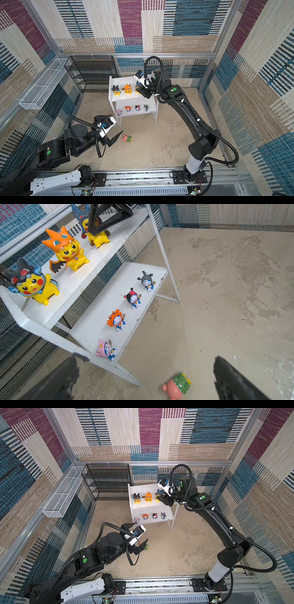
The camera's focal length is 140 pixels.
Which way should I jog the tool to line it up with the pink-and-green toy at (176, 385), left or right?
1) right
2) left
1
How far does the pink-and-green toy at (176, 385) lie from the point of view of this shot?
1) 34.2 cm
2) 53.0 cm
1
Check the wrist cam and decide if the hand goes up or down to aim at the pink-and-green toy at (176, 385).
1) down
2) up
1
